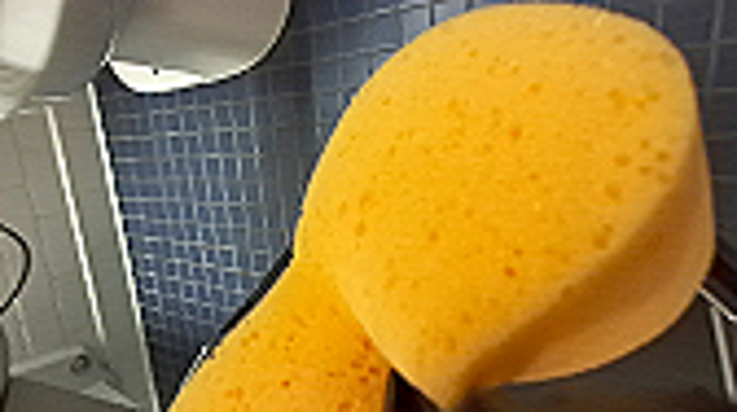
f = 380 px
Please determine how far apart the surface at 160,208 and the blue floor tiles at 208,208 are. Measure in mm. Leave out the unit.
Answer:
184
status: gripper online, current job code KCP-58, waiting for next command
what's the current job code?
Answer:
KCP-58
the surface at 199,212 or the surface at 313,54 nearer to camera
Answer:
surface at 313,54
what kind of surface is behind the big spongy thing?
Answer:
blue tiles
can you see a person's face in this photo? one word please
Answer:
no
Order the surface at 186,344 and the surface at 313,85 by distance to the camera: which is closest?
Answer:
surface at 313,85
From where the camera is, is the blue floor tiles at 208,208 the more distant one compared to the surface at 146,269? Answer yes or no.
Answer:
no
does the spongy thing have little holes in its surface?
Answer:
yes, lots of small holes
